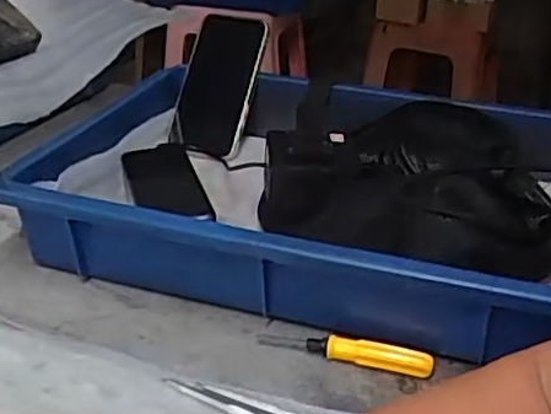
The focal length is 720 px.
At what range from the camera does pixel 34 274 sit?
57.4 cm

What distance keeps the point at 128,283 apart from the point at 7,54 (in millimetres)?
295

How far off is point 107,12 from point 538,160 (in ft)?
1.67

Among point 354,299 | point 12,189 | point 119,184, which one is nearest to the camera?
point 354,299

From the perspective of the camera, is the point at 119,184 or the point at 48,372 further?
the point at 119,184

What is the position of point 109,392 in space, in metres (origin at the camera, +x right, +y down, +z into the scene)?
(-0.099, 0.111, 0.444)

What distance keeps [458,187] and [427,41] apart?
132.6cm

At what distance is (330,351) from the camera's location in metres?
0.47

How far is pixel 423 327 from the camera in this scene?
1.505 feet

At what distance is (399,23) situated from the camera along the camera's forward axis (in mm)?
1709

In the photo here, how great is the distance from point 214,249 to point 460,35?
1386 millimetres

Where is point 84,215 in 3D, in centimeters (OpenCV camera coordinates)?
(-13.0, 0.6, 50.4)

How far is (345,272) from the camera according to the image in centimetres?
45.0

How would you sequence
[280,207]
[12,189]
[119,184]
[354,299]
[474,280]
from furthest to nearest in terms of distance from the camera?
[119,184]
[280,207]
[12,189]
[354,299]
[474,280]

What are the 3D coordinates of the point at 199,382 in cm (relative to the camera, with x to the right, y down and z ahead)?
(-4.7, 10.9, 45.6)

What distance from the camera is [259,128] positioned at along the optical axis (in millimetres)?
728

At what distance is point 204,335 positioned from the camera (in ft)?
1.64

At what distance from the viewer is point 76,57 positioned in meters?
0.77

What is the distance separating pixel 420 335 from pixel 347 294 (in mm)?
56

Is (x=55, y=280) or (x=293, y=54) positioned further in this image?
(x=293, y=54)

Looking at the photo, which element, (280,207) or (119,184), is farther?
(119,184)

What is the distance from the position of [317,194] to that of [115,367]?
207 mm

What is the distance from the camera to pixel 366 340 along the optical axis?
1.546 feet
